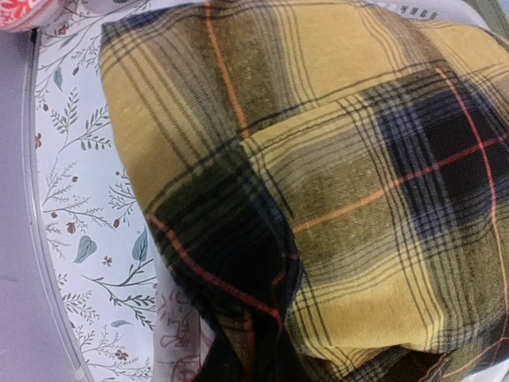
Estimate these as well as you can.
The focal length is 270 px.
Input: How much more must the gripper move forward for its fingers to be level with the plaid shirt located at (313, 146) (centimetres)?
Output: 2.3cm
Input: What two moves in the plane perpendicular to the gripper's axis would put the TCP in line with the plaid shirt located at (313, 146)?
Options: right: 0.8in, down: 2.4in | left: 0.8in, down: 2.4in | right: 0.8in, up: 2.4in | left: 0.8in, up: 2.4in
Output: right: 0.8in, up: 2.4in
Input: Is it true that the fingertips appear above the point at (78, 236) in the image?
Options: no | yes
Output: no
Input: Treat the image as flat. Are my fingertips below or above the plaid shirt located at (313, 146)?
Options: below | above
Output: below
